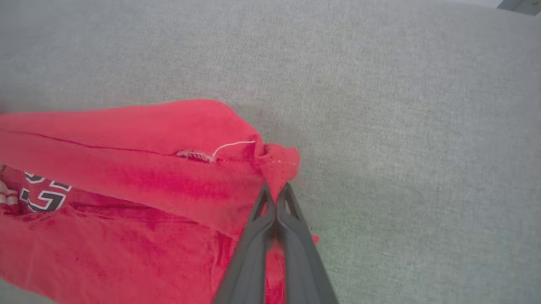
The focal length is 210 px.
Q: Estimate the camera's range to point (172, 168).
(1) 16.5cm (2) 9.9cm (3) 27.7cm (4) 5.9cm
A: 1
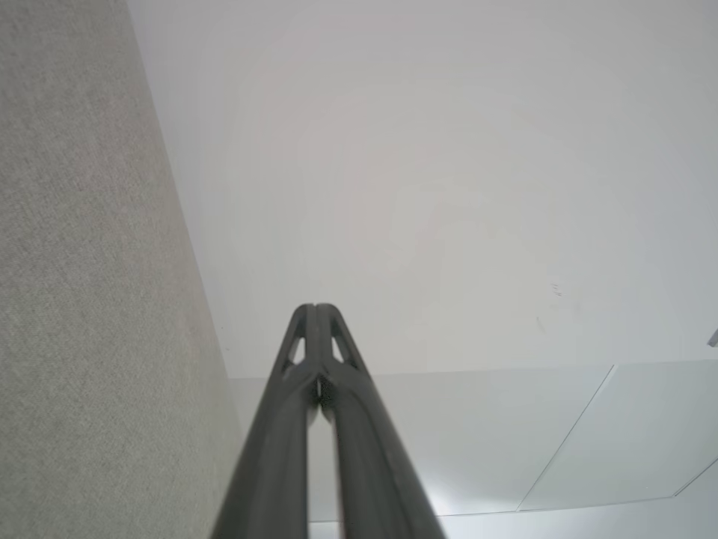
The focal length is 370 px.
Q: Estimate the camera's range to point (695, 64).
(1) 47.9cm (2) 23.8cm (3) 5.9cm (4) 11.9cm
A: 1
